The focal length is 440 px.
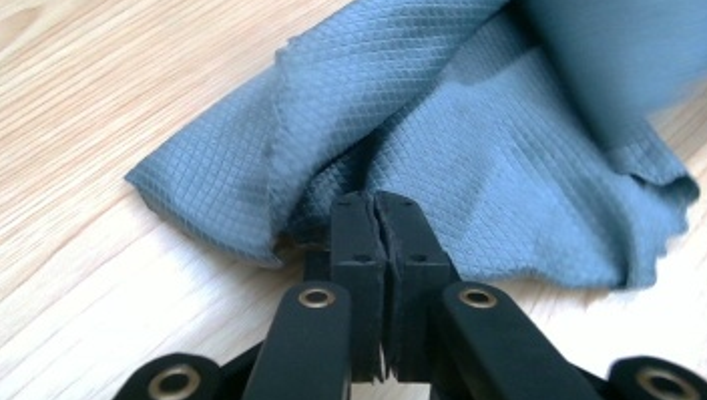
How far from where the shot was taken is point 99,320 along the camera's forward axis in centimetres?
12.0

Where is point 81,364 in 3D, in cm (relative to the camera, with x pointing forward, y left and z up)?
(11.4, 7.5, -4.5)

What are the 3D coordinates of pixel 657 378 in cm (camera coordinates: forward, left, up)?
(5.9, -4.0, -2.3)

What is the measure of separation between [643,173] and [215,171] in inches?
4.81

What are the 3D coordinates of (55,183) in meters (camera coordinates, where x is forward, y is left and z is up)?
(0.136, 0.097, 0.005)

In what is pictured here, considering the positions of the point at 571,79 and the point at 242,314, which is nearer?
the point at 242,314

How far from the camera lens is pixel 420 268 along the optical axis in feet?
0.252

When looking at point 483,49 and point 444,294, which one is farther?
point 483,49

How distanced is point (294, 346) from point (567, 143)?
4.52 inches

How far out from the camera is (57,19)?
0.544 ft

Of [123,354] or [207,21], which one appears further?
[207,21]

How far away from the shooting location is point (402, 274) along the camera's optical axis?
7.7 centimetres

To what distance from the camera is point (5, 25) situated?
163mm

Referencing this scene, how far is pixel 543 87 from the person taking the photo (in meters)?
0.158

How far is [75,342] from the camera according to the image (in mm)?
117

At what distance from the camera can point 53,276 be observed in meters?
0.124

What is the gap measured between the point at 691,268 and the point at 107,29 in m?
0.221

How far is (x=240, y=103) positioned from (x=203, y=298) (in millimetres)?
60

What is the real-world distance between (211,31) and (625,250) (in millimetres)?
158

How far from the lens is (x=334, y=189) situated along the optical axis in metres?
0.121

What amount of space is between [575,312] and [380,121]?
0.258 ft

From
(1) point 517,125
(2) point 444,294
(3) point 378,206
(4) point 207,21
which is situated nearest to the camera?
(2) point 444,294

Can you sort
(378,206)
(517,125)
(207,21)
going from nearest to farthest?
(378,206) < (517,125) < (207,21)
